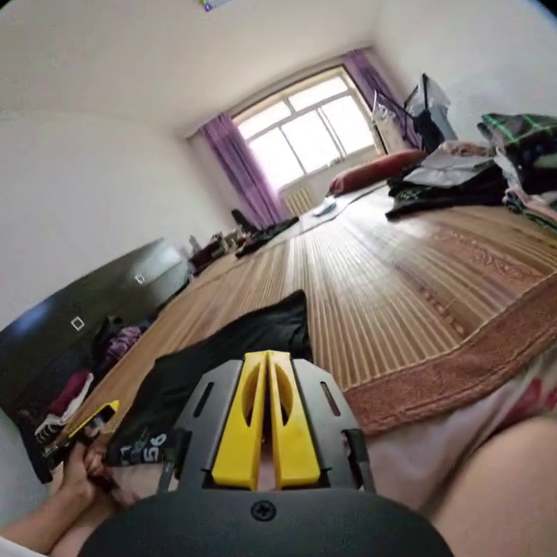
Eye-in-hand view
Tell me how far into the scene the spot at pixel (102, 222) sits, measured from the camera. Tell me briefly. About 2.00 m from the camera.
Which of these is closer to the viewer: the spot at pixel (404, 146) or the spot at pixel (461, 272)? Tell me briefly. The spot at pixel (461, 272) is nearer the lens.
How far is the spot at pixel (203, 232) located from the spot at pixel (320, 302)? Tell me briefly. Around 3.64 m, point to point.
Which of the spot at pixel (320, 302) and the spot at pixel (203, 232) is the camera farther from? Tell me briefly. That would be the spot at pixel (203, 232).
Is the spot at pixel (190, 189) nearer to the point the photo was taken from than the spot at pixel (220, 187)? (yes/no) yes
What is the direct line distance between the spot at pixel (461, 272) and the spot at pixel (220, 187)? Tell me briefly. Straight line: 5.36 m.
